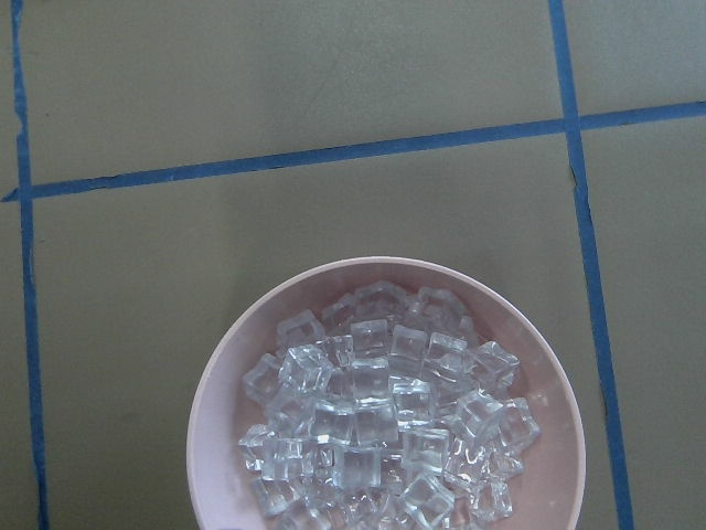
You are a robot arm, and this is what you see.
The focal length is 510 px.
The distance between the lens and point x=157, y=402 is 36.8 centimetres.
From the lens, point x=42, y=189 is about 38.5 centimetres away.
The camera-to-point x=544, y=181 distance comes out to 35.9 centimetres.
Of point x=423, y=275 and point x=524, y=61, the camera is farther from point x=524, y=61.
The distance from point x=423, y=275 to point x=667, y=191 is 20.2 centimetres.
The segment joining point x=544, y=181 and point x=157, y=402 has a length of 31.8 centimetres.
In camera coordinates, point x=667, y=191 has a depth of 35.3 centimetres.
